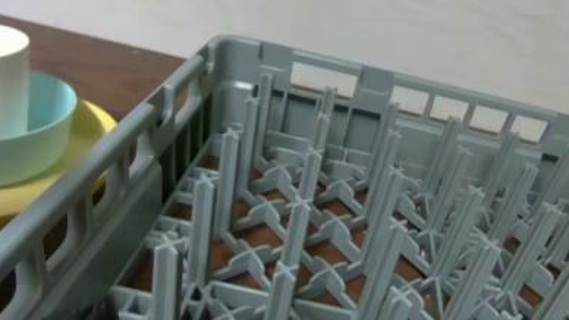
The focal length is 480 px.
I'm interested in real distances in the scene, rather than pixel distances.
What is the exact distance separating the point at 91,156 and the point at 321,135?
22.0 cm

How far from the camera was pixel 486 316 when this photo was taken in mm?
301

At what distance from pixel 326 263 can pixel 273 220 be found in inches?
2.14

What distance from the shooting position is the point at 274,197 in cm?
38.5

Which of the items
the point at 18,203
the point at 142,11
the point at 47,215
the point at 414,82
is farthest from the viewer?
the point at 142,11

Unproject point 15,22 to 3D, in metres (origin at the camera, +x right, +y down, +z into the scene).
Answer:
(-0.330, -0.171, 0.634)

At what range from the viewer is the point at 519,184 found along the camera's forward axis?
1.140 ft

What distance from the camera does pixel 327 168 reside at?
426mm

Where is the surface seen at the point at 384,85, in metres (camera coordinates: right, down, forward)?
(0.091, -0.067, 0.421)

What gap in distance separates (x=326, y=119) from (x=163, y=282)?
0.23 metres

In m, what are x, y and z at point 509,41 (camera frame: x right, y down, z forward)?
(0.271, -0.142, 0.541)

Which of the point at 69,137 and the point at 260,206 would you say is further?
the point at 69,137

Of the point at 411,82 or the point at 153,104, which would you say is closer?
the point at 153,104

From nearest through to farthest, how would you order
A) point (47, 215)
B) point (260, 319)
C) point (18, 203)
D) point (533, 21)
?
point (47, 215) < point (260, 319) < point (18, 203) < point (533, 21)

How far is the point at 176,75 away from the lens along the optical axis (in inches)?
13.51

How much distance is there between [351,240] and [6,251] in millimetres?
213

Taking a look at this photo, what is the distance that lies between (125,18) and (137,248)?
403 mm

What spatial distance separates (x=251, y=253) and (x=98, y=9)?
450mm

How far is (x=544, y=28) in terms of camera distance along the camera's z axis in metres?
0.53

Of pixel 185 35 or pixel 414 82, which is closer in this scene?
pixel 414 82

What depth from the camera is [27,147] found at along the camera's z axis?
1.120ft

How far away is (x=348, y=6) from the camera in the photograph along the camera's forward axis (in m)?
0.56

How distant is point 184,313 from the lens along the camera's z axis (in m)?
0.28
